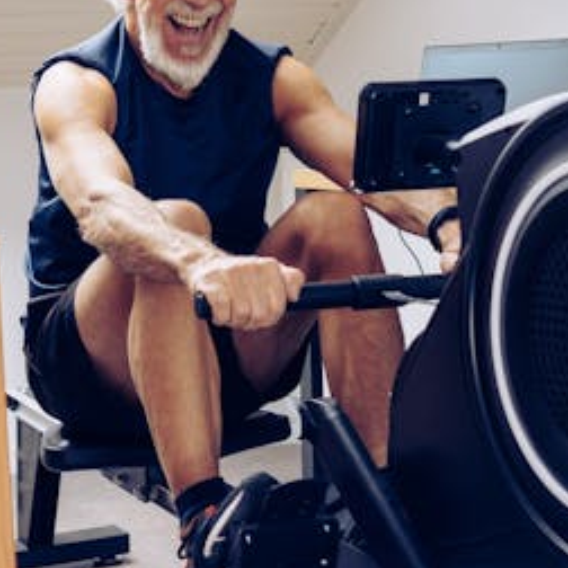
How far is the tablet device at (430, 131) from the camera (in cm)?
150.1
